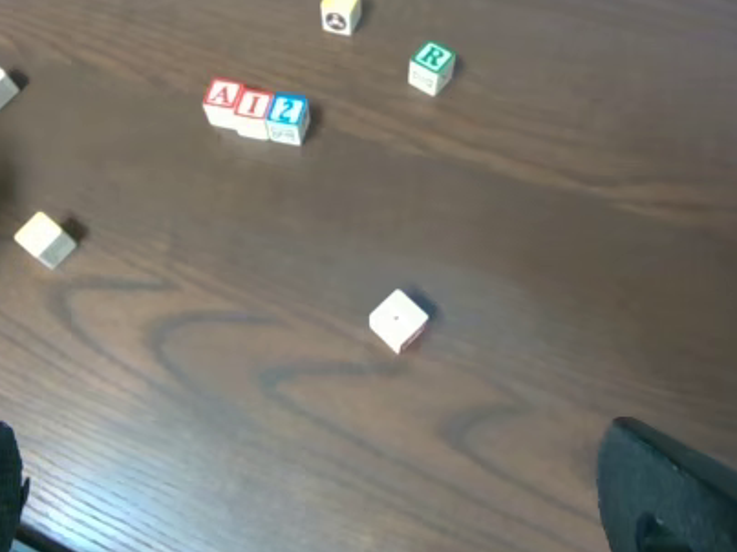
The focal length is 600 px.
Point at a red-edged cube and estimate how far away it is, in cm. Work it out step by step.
Position in the image: (222, 97)
Edges: (216, 124), (227, 80)
Size in the image = √((227 - 216)² + (124 - 80)²) = 45 px
True size ≈ 4.0 cm
Distance from the camera = focal length × true size / size in the image = 600 × 4.0 / 45 = 53.3 cm
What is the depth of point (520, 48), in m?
0.54
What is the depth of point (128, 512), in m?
0.42
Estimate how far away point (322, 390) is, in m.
0.44
